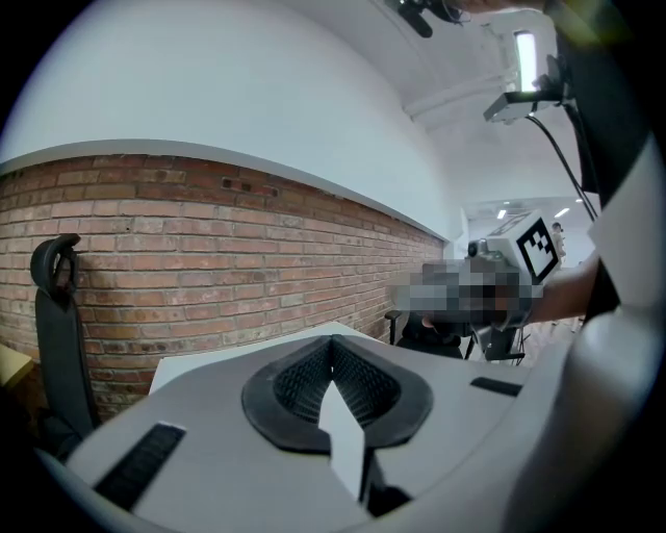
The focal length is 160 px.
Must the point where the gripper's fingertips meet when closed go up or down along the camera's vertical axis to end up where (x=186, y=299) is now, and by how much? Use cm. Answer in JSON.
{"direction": "down", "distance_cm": 6.4}

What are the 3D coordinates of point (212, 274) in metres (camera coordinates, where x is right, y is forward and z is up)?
(-0.401, 0.461, -0.037)

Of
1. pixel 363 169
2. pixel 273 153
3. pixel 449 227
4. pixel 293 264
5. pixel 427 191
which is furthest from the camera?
pixel 449 227

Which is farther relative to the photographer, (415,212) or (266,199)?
(415,212)

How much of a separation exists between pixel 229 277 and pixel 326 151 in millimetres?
620

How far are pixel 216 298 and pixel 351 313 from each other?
694 millimetres

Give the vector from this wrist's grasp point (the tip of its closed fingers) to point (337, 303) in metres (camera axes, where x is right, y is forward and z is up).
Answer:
(0.027, 0.722, -0.162)

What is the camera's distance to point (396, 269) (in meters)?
1.242

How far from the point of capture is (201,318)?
432 mm

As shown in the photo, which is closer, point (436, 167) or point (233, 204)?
point (233, 204)

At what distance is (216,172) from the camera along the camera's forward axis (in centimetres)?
43.8

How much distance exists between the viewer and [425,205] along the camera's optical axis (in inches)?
52.89

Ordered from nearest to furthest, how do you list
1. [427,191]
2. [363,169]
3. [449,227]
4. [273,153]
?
[273,153] < [363,169] < [427,191] < [449,227]

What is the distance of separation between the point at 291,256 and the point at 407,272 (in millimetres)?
1149

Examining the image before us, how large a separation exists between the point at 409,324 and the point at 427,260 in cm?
97.5

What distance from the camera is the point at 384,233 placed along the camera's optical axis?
109.8 cm

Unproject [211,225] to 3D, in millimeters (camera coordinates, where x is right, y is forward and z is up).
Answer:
(-404, 451, 130)

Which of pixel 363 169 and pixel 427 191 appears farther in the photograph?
pixel 427 191

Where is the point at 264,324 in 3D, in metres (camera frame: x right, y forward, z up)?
(-0.266, 0.583, -0.245)

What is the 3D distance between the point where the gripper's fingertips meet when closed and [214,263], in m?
0.540

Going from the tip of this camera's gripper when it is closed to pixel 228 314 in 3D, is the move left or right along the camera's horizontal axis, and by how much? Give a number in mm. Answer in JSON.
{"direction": "left", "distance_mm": 378}

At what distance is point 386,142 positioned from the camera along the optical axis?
885 millimetres

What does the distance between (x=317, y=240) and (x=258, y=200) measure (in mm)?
316

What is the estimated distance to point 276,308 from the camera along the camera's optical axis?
24.17 inches

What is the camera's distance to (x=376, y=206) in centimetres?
89.6

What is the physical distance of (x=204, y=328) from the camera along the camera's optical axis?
0.437 m

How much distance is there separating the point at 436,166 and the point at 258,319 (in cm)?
271.2
